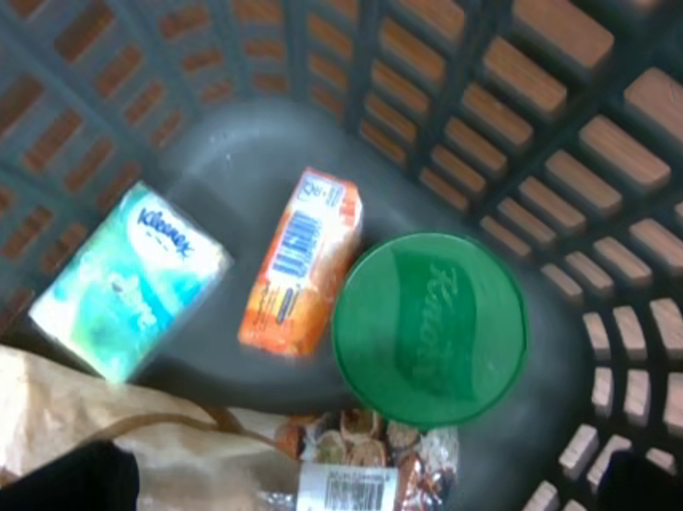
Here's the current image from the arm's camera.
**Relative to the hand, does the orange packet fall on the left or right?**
left

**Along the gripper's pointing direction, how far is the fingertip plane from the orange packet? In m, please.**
0.119

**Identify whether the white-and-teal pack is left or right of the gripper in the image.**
left

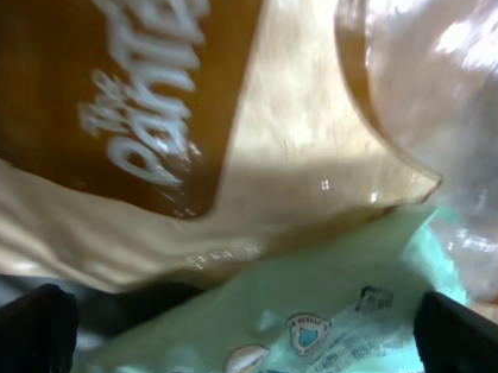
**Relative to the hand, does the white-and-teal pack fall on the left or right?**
right

